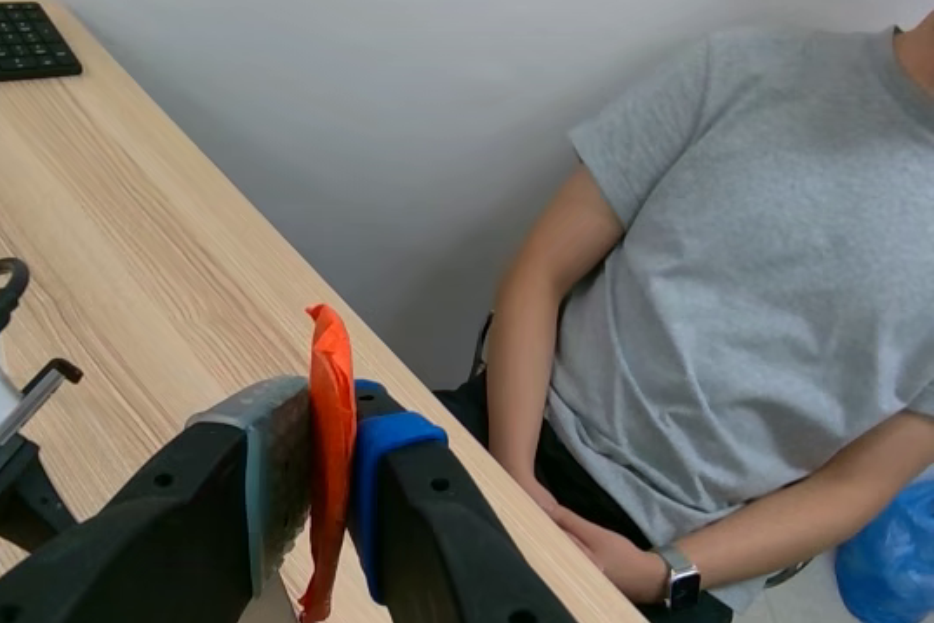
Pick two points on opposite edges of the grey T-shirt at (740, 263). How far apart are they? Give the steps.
Actual span ≈ 50.1 cm
Opposite edges: (740, 32), (740, 507)
Span in the image = 507 - 32 = 475 px
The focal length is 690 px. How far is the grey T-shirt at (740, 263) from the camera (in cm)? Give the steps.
Depth = focal length · actual span / span in the image = 690 · 50.1 / 475 = 72.8 cm
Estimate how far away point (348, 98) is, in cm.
86.3
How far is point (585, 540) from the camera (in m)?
0.68
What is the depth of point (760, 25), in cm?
76.9
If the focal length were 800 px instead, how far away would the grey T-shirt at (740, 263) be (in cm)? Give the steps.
Depth = focal length · actual span / span in the image = 800 · 50.1 / 475 = 84.4 cm
